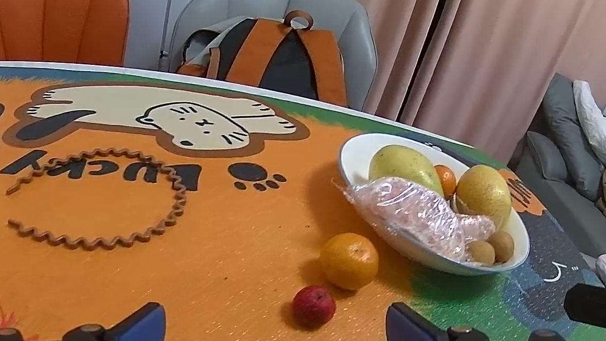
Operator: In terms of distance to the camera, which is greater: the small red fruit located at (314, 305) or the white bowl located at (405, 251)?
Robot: white bowl
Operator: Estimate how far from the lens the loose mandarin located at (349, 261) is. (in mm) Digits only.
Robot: 247
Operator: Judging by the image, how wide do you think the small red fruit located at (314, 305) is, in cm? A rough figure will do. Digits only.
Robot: 3
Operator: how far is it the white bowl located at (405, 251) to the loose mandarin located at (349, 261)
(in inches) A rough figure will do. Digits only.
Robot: 3
